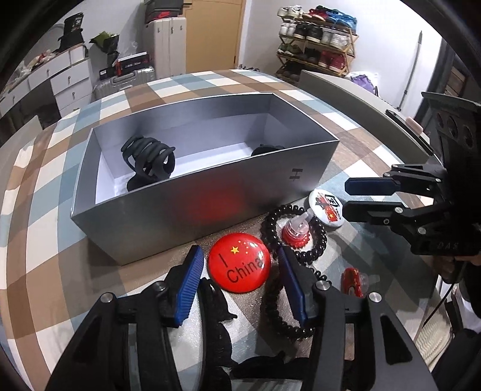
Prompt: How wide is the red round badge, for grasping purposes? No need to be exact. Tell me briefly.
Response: Edge to edge, the red round badge spans 4 cm.

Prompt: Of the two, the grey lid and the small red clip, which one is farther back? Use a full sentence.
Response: Seen from the camera, of the grey lid and the small red clip the further one is the grey lid.

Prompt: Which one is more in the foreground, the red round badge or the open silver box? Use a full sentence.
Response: Checking the red round badge against the open silver box, the one with less depth is the open silver box.

